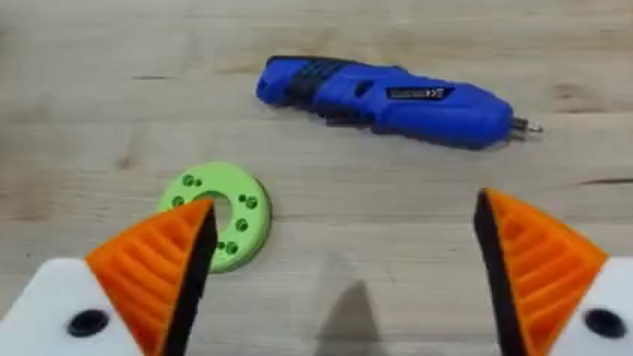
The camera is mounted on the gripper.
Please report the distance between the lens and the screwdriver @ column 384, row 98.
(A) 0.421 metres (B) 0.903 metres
A
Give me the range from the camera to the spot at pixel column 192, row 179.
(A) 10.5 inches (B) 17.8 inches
B
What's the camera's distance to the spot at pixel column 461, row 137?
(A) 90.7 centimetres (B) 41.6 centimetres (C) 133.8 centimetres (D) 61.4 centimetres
B
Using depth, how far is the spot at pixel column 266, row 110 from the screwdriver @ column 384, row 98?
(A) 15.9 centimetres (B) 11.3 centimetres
B
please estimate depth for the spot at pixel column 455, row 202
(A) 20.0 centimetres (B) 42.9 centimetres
B
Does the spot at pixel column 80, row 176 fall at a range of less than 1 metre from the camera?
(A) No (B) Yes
B
